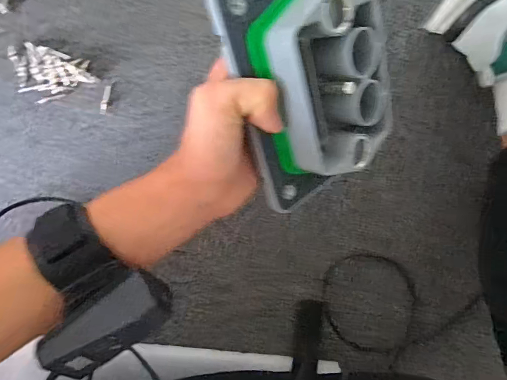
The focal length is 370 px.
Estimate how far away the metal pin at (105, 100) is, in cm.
40.5
